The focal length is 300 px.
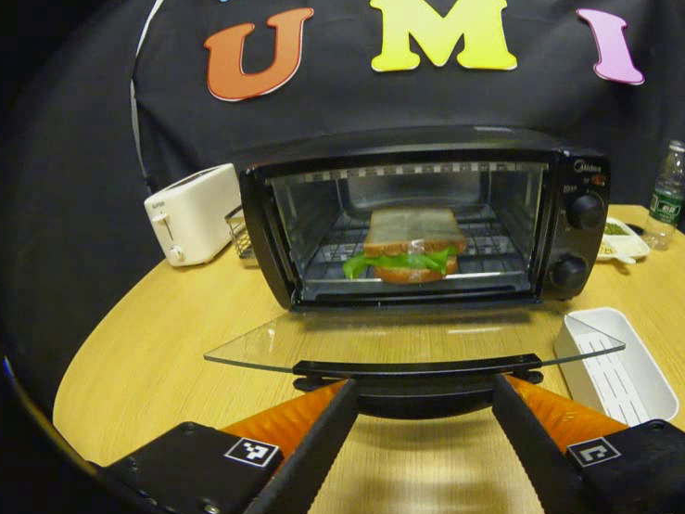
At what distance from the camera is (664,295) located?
0.195 m

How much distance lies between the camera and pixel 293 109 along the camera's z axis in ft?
1.972

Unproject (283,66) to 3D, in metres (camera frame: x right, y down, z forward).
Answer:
(-0.181, -0.495, 0.555)

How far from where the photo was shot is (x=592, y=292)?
0.817 ft

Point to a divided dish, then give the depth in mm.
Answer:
(619,243), 286 mm

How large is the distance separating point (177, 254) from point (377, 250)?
0.399 m

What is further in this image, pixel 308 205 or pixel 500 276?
pixel 308 205

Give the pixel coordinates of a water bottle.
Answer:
(666, 194)

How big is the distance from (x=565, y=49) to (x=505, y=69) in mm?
179

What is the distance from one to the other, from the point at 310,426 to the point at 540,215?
23.5 cm

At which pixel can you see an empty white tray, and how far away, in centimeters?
(617, 363), 15.0 centimeters

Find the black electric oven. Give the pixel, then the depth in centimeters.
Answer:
[574, 243], 19.7 centimeters

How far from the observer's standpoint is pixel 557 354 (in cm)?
19.8

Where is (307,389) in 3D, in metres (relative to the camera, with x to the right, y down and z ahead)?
(-0.025, 0.084, 0.154)

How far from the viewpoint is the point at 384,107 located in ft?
1.826

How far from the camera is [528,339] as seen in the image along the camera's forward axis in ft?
0.751

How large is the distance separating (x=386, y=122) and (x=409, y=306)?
477 mm

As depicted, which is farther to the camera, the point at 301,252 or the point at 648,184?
the point at 648,184

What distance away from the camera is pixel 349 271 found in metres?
0.298

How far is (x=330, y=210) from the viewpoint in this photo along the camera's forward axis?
41.3cm

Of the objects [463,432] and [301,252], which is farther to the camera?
[301,252]

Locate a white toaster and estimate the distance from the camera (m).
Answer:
(193, 212), 0.464 m
